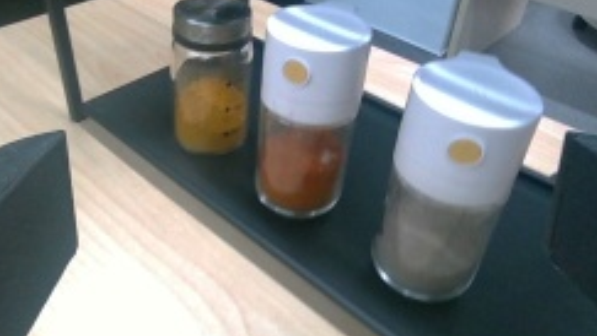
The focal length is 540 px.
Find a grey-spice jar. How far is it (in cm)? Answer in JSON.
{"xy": [455, 180], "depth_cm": 26.8}
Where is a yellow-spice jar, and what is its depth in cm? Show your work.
Position in the image: (212, 74)
Edge pixels: (173, 74), (249, 74)
Size in pixels = 249 - 173 = 76 px
Real size ≈ 5.8 cm
Distance = focal length · real size / size in pixels = 540 · 5.8 / 76 = 41.2 cm
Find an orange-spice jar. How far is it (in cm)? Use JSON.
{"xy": [308, 111], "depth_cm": 32.0}
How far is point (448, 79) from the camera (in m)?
0.268
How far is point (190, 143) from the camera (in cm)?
42.9
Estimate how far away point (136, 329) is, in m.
0.305
